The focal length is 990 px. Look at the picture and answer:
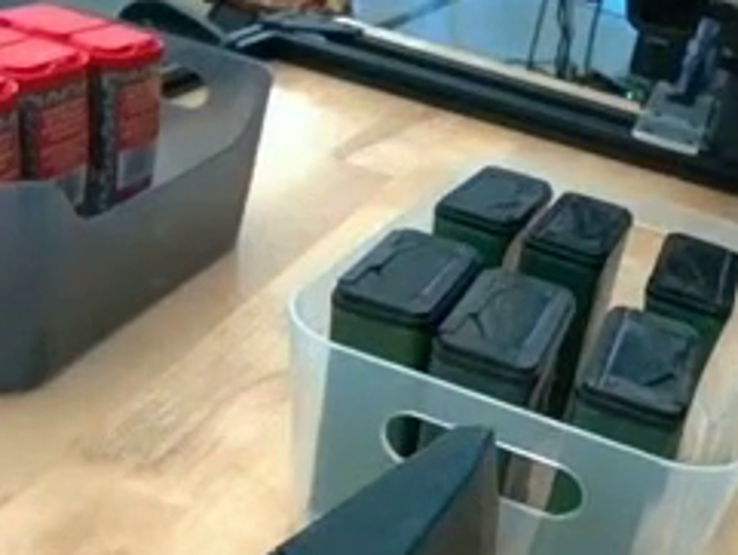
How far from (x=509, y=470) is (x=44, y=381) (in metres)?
0.19

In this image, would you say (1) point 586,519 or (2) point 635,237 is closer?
(1) point 586,519

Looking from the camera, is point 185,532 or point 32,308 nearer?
point 185,532

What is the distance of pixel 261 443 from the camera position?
366mm

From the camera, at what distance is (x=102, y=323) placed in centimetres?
40.7

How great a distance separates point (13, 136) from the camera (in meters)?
0.41

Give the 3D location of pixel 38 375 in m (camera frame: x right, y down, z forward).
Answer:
(-0.112, 0.035, 0.378)

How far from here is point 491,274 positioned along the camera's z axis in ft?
1.03

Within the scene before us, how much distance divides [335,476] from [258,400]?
0.09 metres

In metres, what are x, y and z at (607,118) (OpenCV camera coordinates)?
(0.185, -0.124, 0.755)

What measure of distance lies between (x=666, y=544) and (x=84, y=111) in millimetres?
311

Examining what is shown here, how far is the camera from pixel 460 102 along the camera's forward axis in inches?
29.74

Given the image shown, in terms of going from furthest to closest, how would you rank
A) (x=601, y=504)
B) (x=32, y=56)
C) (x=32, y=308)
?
(x=32, y=56)
(x=32, y=308)
(x=601, y=504)

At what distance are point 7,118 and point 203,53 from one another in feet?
0.40

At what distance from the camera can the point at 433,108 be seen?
749 millimetres

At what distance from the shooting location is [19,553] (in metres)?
0.31

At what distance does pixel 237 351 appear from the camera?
41.6 cm

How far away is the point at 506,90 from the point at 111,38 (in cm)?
38.2

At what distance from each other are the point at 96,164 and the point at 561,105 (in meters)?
0.41

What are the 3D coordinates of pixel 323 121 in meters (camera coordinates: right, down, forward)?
(-0.027, -0.103, 0.686)

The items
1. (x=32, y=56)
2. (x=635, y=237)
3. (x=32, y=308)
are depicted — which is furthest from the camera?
(x=635, y=237)

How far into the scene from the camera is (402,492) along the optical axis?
90 millimetres

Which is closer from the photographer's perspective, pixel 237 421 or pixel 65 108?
pixel 237 421
